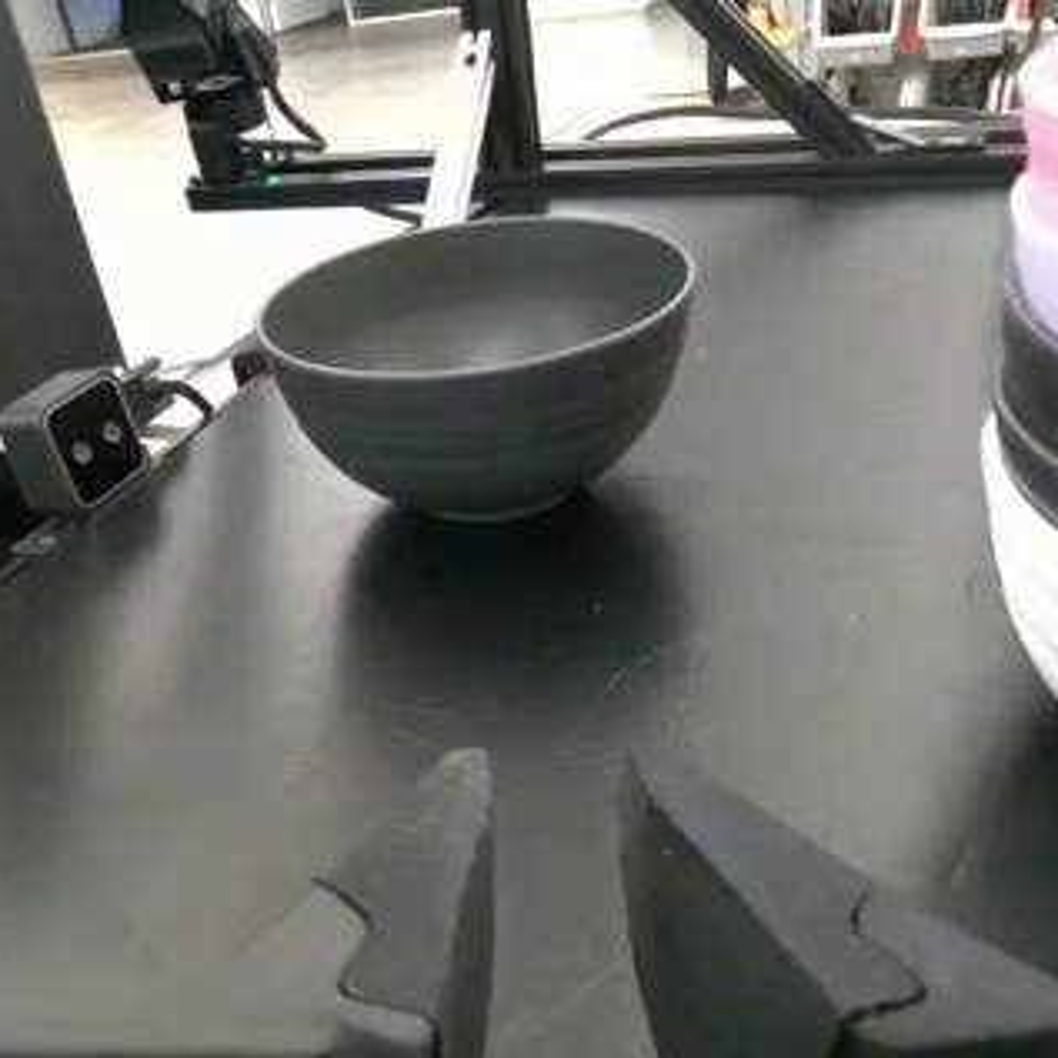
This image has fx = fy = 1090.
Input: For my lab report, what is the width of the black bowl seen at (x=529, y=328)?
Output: 12.3 centimetres wide.
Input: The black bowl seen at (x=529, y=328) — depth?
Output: Maybe 42.5 centimetres.
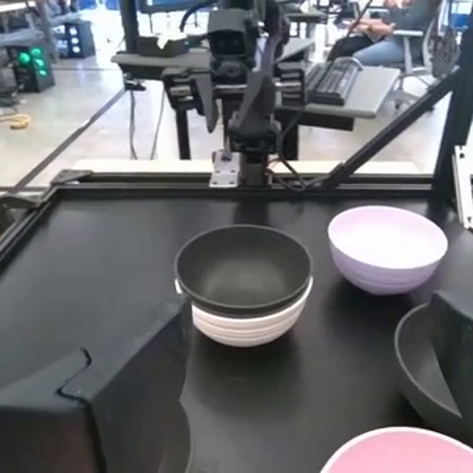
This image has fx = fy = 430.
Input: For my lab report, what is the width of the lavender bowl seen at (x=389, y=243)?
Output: 14.5 centimetres wide.
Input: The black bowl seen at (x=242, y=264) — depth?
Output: Maybe 52.9 centimetres.
